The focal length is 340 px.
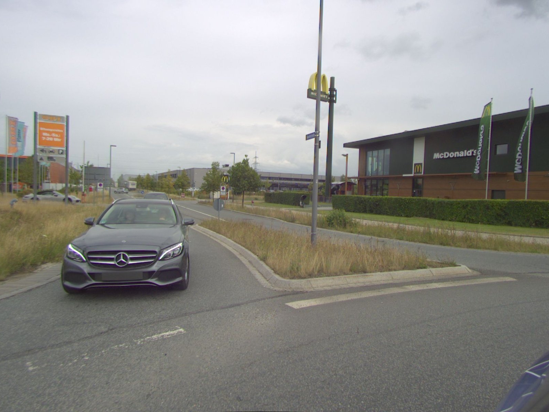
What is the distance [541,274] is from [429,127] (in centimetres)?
3633

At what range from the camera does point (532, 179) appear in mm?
31921

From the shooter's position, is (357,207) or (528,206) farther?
(357,207)

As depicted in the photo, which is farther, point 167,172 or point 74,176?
point 167,172

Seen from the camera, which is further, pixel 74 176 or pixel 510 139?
pixel 74 176

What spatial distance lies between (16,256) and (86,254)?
373 centimetres

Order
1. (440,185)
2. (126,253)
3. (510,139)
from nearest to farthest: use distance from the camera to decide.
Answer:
(126,253)
(510,139)
(440,185)

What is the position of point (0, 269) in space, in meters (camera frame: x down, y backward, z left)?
(1.20, -6.46, 5.33)

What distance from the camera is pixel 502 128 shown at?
3429 cm

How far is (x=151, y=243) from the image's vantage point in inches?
191

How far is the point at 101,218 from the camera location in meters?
6.04

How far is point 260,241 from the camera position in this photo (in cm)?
968

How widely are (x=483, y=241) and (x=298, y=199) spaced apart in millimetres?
30174

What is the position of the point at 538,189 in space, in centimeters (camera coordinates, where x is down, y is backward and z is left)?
(-148, -3146, -2367)

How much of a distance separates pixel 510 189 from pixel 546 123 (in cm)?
625

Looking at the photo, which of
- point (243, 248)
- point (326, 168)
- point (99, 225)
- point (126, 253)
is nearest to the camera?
point (126, 253)

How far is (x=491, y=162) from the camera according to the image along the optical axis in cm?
3530

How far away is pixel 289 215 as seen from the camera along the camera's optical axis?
73.2ft

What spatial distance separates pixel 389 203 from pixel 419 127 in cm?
1754

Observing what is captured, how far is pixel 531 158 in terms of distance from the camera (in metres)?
27.8

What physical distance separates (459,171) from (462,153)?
2.59 m

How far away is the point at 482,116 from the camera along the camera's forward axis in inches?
1353

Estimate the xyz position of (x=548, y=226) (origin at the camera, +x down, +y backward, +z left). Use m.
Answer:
(1.10, -19.52, -15.19)
